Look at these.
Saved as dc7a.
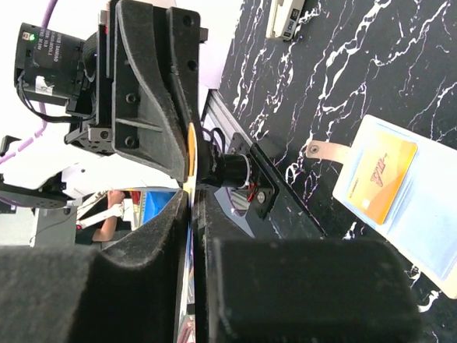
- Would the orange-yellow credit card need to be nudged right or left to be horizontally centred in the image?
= left
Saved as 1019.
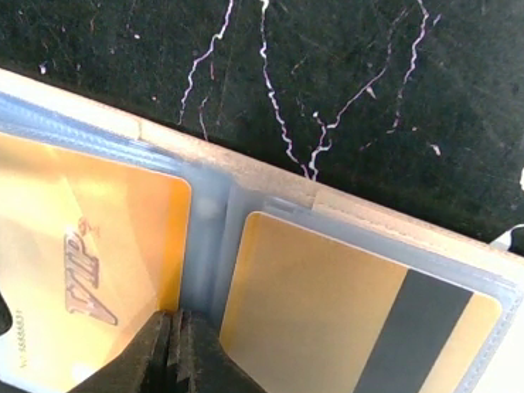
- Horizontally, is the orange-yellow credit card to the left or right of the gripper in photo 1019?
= left
